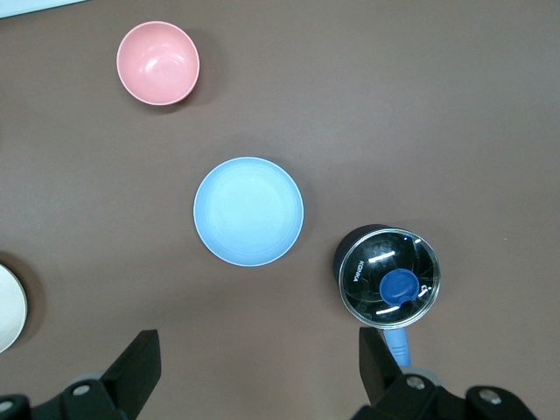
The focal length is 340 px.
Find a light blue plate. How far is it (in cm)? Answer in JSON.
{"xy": [248, 211], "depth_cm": 63.1}
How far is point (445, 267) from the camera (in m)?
0.651
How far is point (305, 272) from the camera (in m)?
0.649
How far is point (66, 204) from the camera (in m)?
0.630
